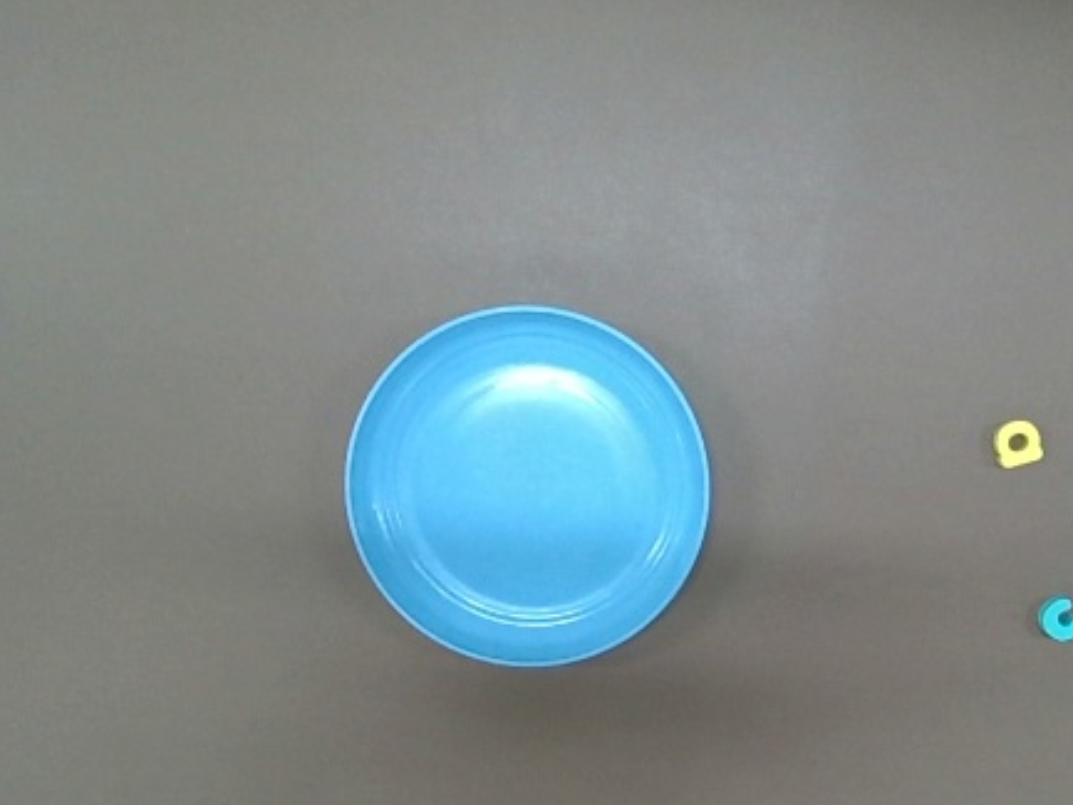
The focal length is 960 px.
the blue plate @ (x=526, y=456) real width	20 cm
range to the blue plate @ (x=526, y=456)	54 cm
